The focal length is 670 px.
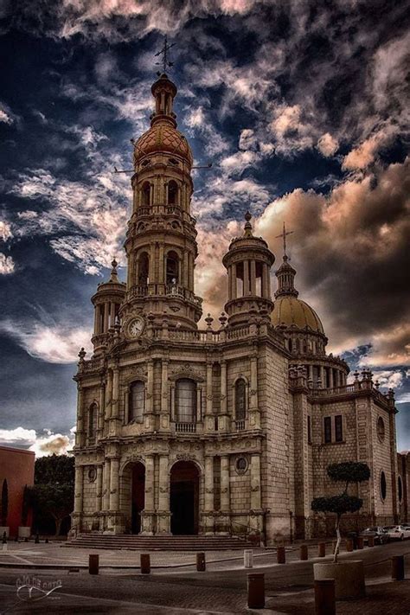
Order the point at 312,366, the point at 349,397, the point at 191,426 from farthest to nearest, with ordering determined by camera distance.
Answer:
the point at 312,366 → the point at 349,397 → the point at 191,426

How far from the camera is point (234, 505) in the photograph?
4475cm

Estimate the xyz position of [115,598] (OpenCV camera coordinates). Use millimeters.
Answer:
(-2473, 8027, 18469)

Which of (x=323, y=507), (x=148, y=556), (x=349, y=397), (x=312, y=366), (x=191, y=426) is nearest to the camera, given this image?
(x=148, y=556)

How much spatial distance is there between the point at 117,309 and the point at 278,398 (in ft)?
75.3

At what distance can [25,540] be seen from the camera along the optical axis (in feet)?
178

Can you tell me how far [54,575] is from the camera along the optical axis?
24.8m

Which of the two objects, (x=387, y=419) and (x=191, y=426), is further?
(x=387, y=419)

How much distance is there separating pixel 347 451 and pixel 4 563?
111 feet

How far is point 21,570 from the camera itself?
2767cm

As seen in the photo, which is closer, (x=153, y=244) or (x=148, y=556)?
(x=148, y=556)

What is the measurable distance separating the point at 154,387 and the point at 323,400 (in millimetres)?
17795

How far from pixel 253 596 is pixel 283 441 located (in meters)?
31.4

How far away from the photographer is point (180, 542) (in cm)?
4131

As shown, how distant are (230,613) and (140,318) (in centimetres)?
3450

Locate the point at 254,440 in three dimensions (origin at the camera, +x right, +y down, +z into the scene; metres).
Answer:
(3.31, 8.88, 44.56)

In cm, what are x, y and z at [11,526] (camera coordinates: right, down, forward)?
(-1756, 1988, 6075)

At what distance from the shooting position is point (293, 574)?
975 inches

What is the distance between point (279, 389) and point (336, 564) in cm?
3018

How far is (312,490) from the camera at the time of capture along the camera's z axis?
56219 mm

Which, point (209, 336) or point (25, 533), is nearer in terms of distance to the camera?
point (209, 336)

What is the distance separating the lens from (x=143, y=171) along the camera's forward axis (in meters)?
57.0

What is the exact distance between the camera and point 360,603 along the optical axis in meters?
17.0
